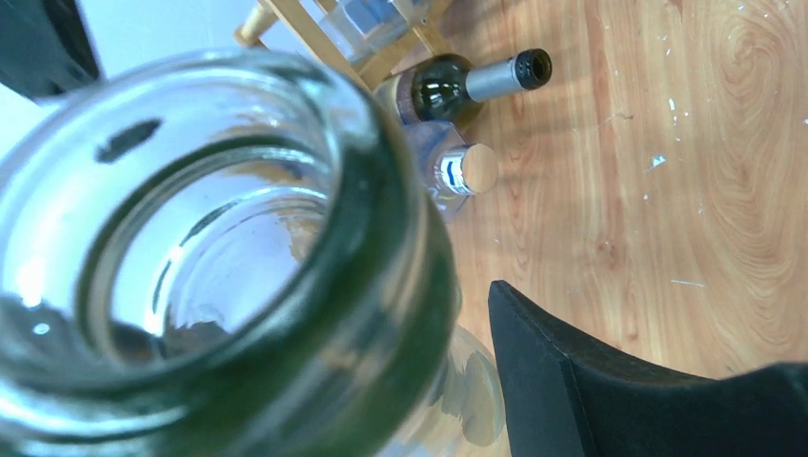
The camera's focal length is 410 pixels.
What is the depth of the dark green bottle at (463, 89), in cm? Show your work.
True size ≈ 6.0 cm
Opposite edges: (461, 56), (466, 124)
Apparent size = sqrt((466 - 461)^2 + (124 - 56)^2) = 68 px
Distance from the camera = focal length * true size / apparent size = 410 * 6.0 / 68 = 36.2 cm
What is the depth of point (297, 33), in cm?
34.4
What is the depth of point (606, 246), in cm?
35.5
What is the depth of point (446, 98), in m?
0.367
